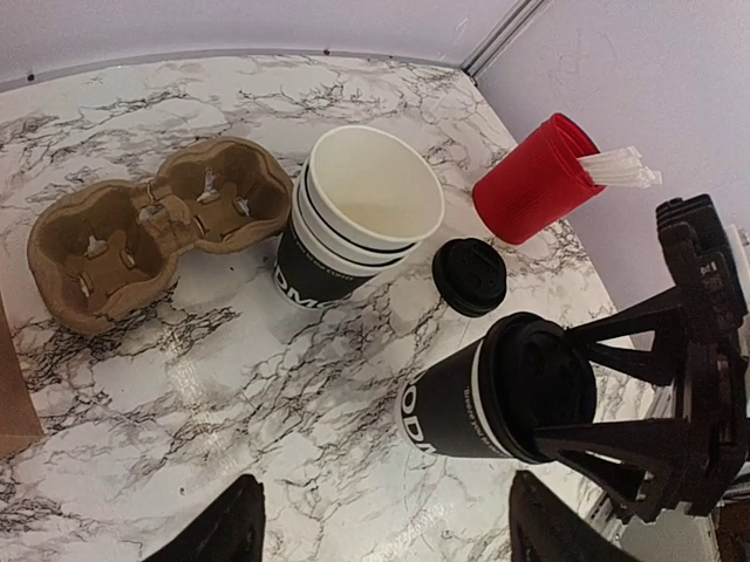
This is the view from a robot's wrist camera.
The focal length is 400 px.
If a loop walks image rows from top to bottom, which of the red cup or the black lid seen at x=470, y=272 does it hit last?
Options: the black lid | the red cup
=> the black lid
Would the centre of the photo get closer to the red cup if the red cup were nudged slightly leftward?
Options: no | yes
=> yes
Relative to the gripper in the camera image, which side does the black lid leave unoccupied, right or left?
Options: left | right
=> left
